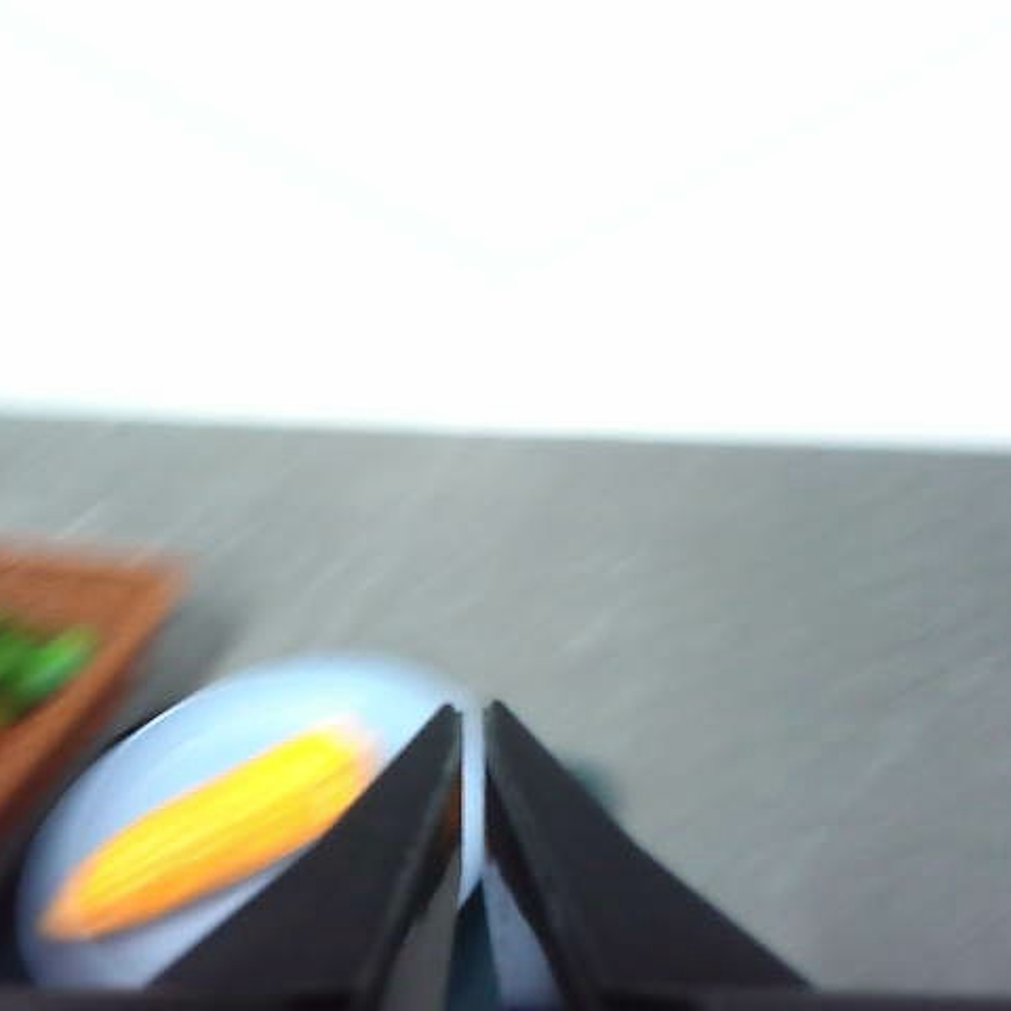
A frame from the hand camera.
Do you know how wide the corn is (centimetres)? The span of the corn from edge to edge is 4.2 cm.
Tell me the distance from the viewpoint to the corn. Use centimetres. The corn is at a depth of 40.7 cm.
